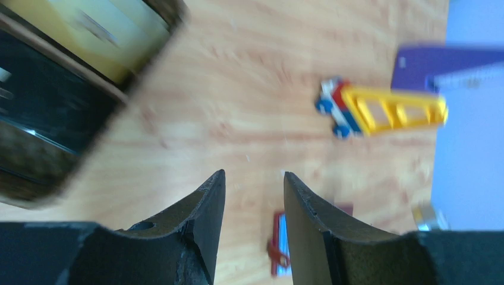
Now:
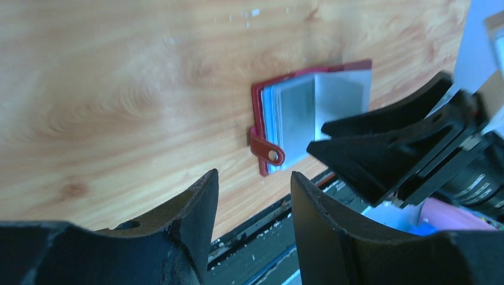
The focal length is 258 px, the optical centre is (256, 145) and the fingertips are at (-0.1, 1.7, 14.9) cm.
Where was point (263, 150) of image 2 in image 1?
[276, 255]
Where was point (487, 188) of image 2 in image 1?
out of view
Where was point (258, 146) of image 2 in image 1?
[273, 252]
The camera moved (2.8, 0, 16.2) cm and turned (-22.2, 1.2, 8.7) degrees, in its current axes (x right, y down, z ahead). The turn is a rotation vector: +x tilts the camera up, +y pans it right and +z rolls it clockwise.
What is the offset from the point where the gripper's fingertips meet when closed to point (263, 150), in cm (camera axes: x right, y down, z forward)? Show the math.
Same point in image 1: (276, 255)
Lens distortion: small, but the shift is too small to rely on once the turn is undone
Estimated depth ≈ 24.2 cm
Right of the camera = (x - centre x) · depth / focal length = (263 - 256) · 24.2 / 258 = 0.7 cm
Down from the camera = (y - centre y) · depth / focal length = (150 - 145) · 24.2 / 258 = 0.5 cm
Offset = (right, down, depth) - fingertips = (0.7, 0.5, 24.2) - (-0.1, 1.7, 14.9) = (0.8, -1.2, 9.3) cm
Between the fingers? no
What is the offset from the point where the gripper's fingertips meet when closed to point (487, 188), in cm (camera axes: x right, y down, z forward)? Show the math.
Same point in image 1: out of view, so can't triangulate
Estimated depth ≈ 19.0 cm
Right of the camera ≈ 17.3 cm
Down from the camera ≈ 3.3 cm
Offset = (right, down, depth) - fingertips = (17.3, 3.3, 19.0) - (-0.1, 1.7, 14.9) = (17.4, 1.6, 4.1) cm
Between the fingers? no
